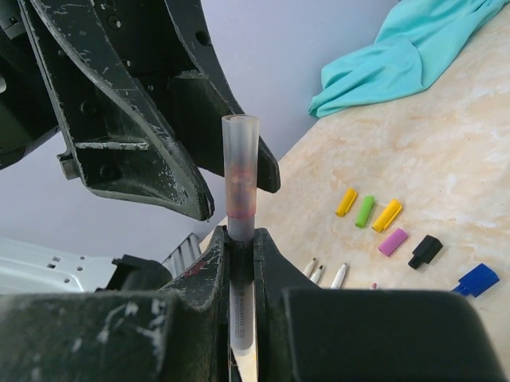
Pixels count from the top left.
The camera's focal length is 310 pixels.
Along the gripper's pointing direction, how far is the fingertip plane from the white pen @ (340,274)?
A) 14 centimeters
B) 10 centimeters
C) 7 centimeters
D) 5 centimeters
C)
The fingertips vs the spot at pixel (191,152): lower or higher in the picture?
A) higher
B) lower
B)
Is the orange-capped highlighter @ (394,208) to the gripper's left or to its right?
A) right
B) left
A)
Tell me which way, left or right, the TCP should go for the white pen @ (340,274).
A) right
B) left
A)
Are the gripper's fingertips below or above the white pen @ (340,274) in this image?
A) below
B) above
B)
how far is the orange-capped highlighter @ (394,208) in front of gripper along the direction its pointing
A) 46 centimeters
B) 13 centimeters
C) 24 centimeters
B)
